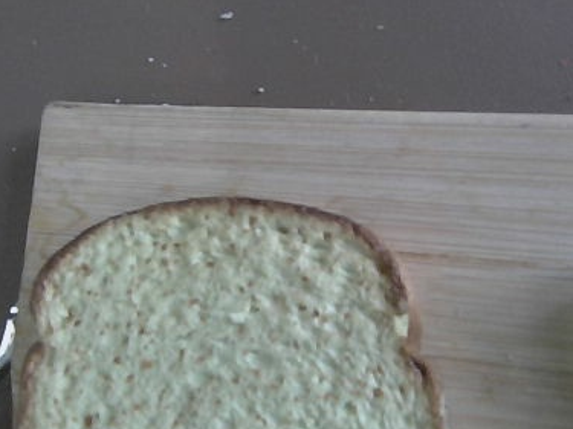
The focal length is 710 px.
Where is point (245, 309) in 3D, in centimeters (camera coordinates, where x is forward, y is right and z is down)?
(17.5, -1.0, 2.3)

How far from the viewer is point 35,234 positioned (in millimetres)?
218

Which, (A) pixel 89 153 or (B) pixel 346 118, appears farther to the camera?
(A) pixel 89 153

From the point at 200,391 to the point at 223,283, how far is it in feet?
0.089

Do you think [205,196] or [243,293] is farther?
[205,196]

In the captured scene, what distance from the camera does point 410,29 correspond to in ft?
0.685

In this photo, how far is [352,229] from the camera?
0.170m

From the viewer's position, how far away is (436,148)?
18.5 cm

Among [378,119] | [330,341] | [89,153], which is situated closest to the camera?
[330,341]

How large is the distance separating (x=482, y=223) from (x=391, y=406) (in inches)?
2.05

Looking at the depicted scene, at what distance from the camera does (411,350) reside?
166 millimetres

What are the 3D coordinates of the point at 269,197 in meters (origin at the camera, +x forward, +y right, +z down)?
(0.197, -0.005, -0.005)

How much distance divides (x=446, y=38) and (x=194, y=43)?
3.18 inches

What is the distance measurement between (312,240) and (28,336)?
8.5 centimetres

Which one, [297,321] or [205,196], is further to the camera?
[205,196]

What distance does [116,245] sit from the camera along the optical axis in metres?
0.187

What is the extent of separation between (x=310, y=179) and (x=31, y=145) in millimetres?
106

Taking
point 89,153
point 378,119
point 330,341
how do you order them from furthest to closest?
point 89,153 → point 378,119 → point 330,341

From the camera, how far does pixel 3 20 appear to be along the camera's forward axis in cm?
25.2

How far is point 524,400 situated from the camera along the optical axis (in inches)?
6.74

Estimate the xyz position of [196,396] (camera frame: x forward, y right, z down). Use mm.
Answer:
(176, -22, 45)

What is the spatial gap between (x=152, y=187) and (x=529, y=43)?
11.6 cm

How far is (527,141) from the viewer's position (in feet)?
0.585
